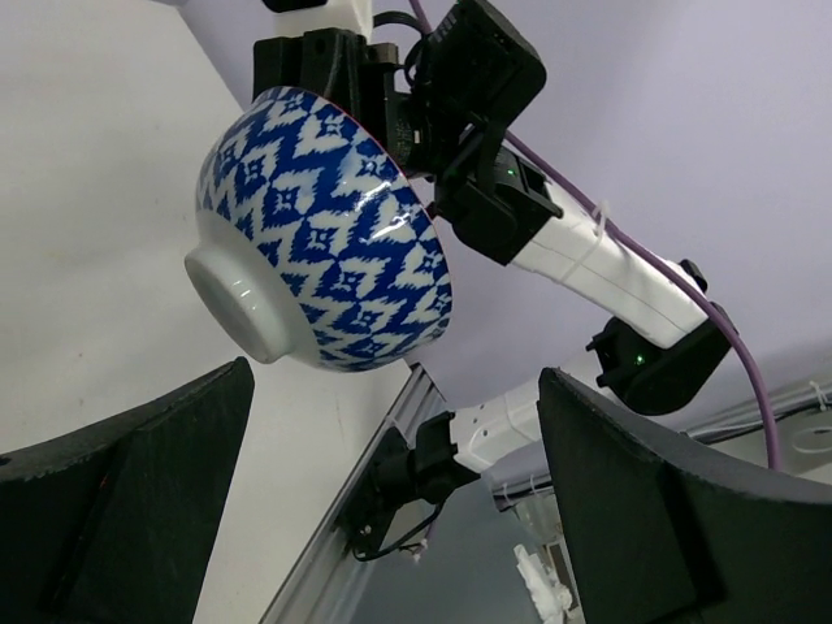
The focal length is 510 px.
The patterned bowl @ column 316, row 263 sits 156 mm from the camera.
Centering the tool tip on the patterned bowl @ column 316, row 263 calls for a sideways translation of 24 mm to the left.
